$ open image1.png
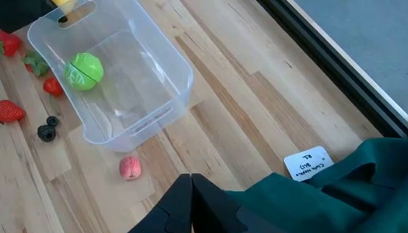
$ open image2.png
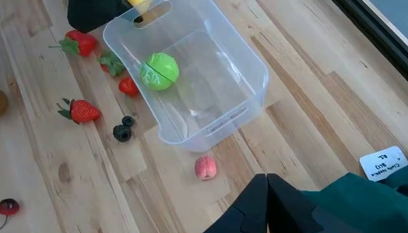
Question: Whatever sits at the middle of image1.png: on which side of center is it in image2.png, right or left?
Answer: Right

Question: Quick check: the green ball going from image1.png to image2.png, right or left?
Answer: Right

